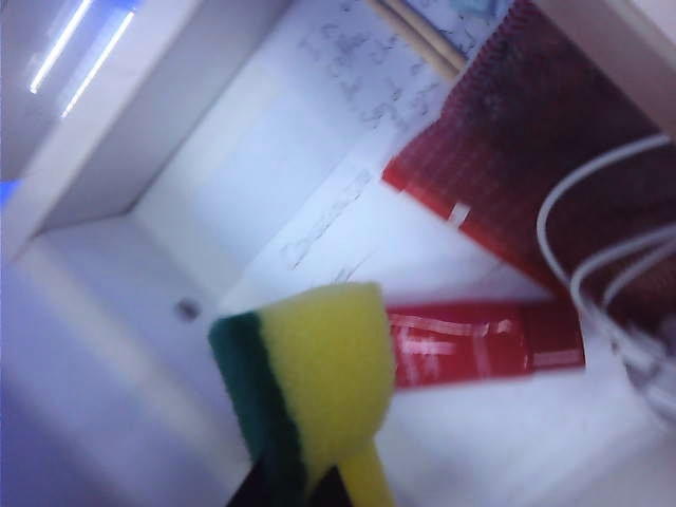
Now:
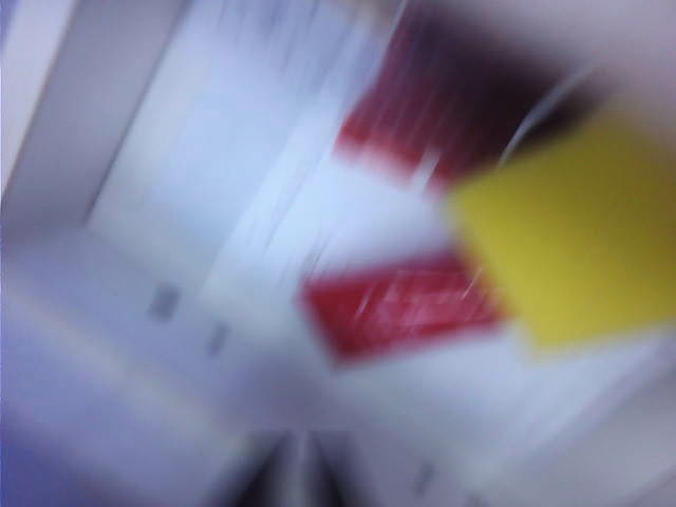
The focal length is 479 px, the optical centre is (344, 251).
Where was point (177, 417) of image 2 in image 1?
[190, 418]
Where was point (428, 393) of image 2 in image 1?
[430, 434]
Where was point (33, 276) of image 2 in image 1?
[70, 259]
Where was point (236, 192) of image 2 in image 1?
[276, 210]
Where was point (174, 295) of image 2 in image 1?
[197, 300]
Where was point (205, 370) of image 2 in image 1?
[219, 377]
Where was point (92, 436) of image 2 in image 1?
[109, 422]
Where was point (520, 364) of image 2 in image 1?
[524, 415]
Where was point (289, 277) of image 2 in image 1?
hidden
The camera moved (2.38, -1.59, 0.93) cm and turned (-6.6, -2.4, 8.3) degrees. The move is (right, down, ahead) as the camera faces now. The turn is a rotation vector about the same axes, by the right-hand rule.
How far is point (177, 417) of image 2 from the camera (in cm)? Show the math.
Same point in image 1: (190, 418)
Lens distortion: small
With the camera's turn undone = (190, 418) rotated by (6.6, 2.4, -8.3) degrees = (237, 375)
Parallax in x = 237 - 177 = 60 px
Pixels from centre = 237 - 344 = -107 px
Depth = (focal length · move right - pixels from centre · move ahead) / parallax = (479 · 2.38 - (-107) · 0.93) / 60 = (1140.02 - (-99.51)) / 60 = 1239.53 / 60 = 20.7 cm
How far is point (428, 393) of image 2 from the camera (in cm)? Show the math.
Same point in image 1: (430, 434)
Lens distortion: small
With the camera's turn undone = (430, 434) rotated by (6.6, 2.4, -8.3) degrees = (469, 360)
Parallax in x = 469 - 428 = 41 px
Pixels from centre = 469 - 344 = 125 px
Depth = (focal length · move right - pixels from centre · move ahead) / parallax = (479 · 2.38 - 125 · 0.93) / 41 = (1140.02 - 116.25) / 41 = 1023.77 / 41 = 25.0 cm
